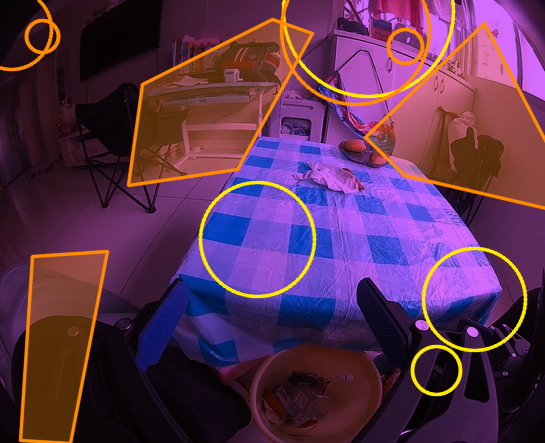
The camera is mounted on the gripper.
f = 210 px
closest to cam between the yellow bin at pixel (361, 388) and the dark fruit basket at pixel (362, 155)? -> The yellow bin is closer.
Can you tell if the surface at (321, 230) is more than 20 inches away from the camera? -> no
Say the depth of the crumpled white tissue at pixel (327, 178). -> I'd say 14.7 inches.
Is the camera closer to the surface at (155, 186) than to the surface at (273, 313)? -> no
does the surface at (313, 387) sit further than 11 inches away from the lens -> yes
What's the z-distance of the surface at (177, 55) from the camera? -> The depth is 40.0 inches.
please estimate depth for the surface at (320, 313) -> About 7.4 inches.
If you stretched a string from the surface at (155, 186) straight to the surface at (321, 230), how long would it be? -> Somewhere around 47.8 inches.
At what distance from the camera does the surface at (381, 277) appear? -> It's 8.4 inches away.
